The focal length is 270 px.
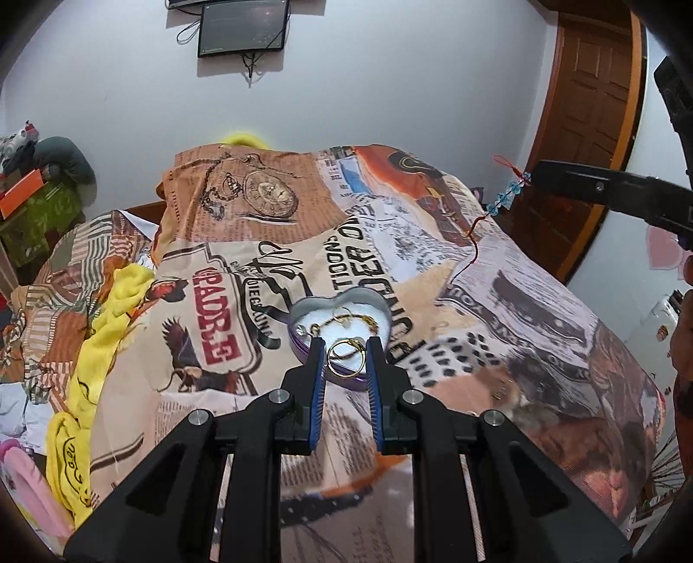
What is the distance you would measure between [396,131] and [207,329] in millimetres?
1494

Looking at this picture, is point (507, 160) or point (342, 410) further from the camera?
point (507, 160)

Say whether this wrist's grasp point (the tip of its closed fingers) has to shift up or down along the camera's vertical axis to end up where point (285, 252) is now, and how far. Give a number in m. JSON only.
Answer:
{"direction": "up", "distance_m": 0.076}

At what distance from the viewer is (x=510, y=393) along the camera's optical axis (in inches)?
7.14

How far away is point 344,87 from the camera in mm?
1099

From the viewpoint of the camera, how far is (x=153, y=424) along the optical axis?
0.165 m

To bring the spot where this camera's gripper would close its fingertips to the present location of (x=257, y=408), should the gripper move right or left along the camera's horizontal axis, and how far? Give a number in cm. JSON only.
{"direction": "left", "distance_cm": 2.8}

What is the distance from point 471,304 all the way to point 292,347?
19.2 cm

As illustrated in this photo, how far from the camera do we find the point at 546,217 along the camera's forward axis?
1.559 metres

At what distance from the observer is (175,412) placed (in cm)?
17.6

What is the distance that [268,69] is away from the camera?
92.4 centimetres

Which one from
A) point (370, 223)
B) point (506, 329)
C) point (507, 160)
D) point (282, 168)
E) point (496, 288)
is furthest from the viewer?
point (507, 160)

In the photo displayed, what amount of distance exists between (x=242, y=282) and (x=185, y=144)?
121.9 cm

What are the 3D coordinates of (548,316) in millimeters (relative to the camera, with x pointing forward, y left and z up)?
(288, -277, -51)

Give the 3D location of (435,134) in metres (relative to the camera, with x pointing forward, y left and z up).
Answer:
(1.419, -0.549, 0.902)

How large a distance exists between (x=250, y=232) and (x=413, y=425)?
1.475ft

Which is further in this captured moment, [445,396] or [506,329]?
[506,329]

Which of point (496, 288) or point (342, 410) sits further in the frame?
point (496, 288)

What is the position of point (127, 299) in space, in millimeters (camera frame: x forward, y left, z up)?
(313, 346, -32)

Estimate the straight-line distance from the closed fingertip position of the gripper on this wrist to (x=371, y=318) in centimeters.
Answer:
13.1

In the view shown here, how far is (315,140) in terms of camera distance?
1269 millimetres

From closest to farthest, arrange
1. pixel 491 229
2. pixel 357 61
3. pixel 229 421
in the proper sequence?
pixel 229 421, pixel 491 229, pixel 357 61

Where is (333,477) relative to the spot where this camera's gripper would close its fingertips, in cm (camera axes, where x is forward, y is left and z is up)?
(2.7, 1.0, -11.3)

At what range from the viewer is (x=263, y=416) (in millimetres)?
69

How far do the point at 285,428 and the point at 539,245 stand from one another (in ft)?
7.279

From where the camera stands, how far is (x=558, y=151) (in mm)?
1315

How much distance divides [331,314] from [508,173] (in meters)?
2.232
